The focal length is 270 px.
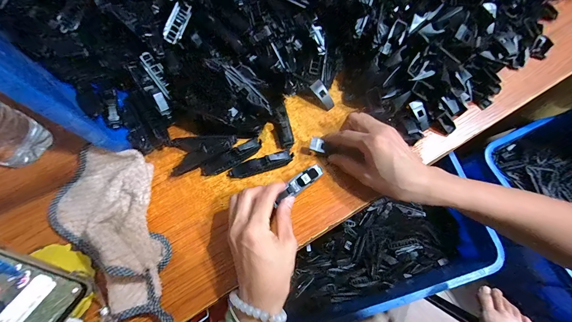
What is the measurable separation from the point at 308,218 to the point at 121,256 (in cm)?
20.2

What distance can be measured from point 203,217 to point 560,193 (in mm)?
873

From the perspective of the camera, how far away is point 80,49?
0.35 m

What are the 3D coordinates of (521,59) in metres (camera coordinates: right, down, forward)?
(0.331, -0.143, 0.381)

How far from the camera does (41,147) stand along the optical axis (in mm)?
354

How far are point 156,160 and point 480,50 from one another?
1.499 ft

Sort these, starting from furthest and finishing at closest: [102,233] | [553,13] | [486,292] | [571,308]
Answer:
[571,308]
[486,292]
[553,13]
[102,233]

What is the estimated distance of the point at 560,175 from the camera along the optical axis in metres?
0.71

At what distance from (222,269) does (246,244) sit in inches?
3.19

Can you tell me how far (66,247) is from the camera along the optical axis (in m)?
0.31

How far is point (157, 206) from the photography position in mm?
330

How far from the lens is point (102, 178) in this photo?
0.34 m

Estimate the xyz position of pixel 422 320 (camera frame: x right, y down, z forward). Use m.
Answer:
(0.394, 0.459, 0.781)

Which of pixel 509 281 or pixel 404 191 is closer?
pixel 404 191

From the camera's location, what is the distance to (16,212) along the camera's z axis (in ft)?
1.13

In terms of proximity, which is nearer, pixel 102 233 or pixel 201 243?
pixel 102 233

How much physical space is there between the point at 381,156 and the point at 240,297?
201mm

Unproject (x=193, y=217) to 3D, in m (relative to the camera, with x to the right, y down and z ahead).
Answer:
(-0.111, 0.068, 0.327)

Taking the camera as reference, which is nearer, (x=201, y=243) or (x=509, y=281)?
(x=201, y=243)

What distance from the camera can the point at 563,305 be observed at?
62.4cm

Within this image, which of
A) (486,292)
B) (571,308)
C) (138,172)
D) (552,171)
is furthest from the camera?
(552,171)

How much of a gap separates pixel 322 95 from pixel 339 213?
0.518 feet

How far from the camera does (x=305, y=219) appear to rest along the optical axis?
1.067 feet
